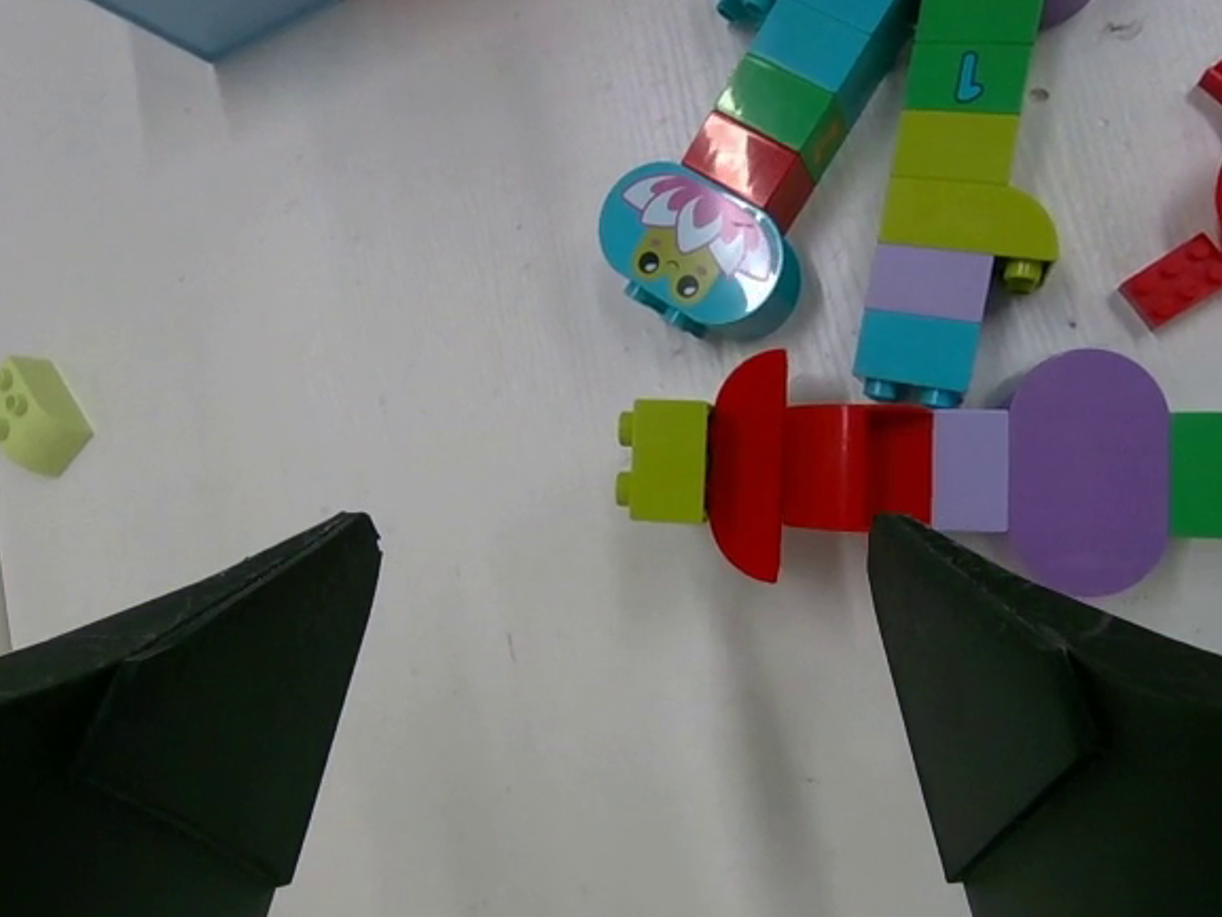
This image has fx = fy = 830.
Operator: If the picture were reflected across its vertical centre line, is the yellow-green brick near (945, 145) then to the right or left of the red plastic brick near (1189, 272)?
Robot: Right
Operator: If someone assumed the yellow-green lego near (37, 424) was exactly as large as the red plastic brick near (1189, 272), would they underestimate or overestimate the size of the yellow-green lego near (37, 424)?
Robot: Underestimate
Operator: If the camera faces along -z, as in OpenGL, which would have the larger z coordinate, the yellow-green lego near (37, 424) or the yellow-green brick near (945, 145)?
Robot: The yellow-green brick
Operator: If the arms must not cross, with one working from the image's left and the other from its right, which object goes to the right arm, the yellow-green brick near (945, 145) or the red plastic brick near (1189, 272)?
Robot: The red plastic brick
Operator: In 'the yellow-green lego near (37, 424) is ___ the camera than the yellow-green brick near (945, 145)', which phrase, closer to or farther from, would make the sentence right?
Robot: Farther from
Operator: Would recording the width of the red plastic brick near (1189, 272) in place of the width of the yellow-green lego near (37, 424) underestimate or overestimate the true width of the yellow-green lego near (37, 424)?
Robot: Underestimate
